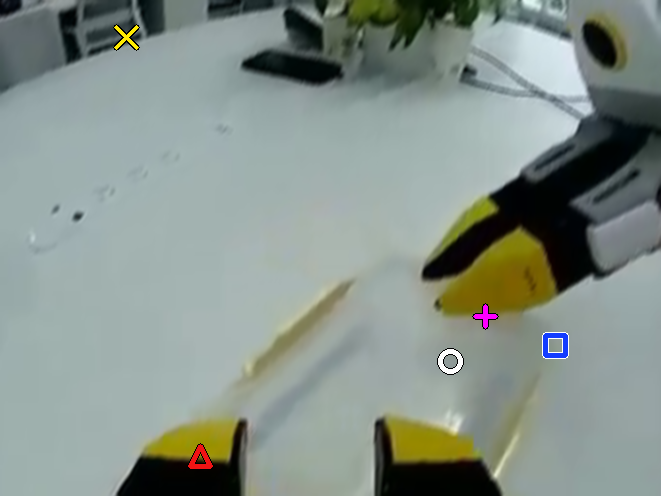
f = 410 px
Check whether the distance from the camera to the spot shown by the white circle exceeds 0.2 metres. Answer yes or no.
yes
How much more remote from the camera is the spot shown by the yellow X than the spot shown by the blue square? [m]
2.198
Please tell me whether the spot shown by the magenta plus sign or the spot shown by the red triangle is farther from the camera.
spot shown by the magenta plus sign
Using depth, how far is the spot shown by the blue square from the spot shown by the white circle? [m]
0.088
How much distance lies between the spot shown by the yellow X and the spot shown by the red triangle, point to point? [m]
3.212
